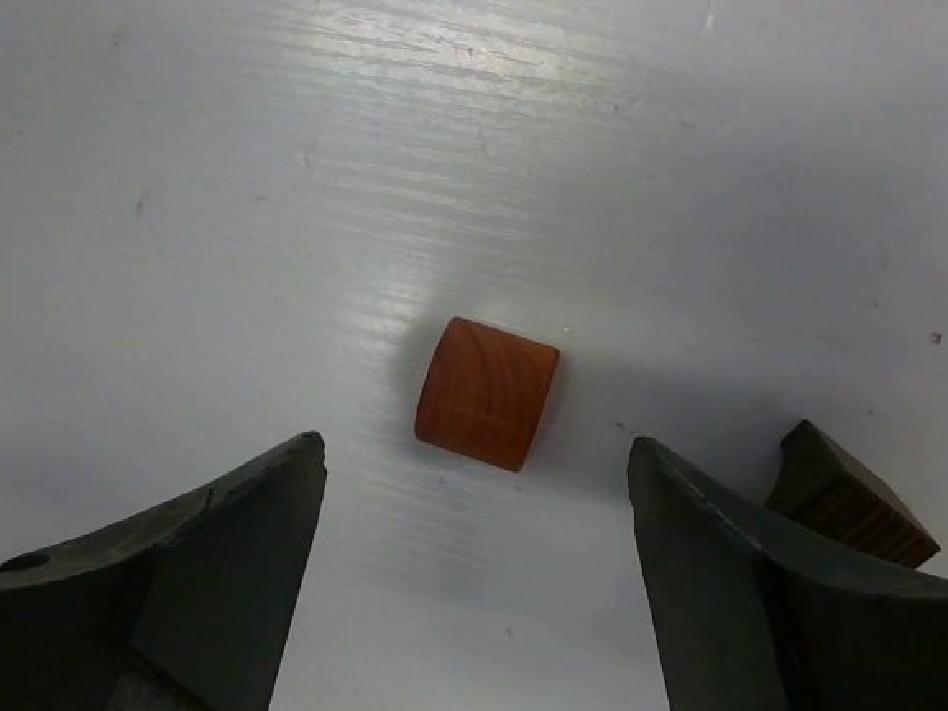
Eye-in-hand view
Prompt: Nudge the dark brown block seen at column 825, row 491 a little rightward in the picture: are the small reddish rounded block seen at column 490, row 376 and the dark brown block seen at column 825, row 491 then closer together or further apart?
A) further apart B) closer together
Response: A)

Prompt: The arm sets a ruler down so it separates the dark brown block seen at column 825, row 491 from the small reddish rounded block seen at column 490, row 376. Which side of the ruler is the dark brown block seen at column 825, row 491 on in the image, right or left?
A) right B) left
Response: A)

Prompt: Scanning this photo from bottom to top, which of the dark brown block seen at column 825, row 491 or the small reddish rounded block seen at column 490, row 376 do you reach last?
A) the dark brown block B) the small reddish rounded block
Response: B)

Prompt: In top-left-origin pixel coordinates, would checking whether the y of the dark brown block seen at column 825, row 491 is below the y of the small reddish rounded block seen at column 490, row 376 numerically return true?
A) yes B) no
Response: B)

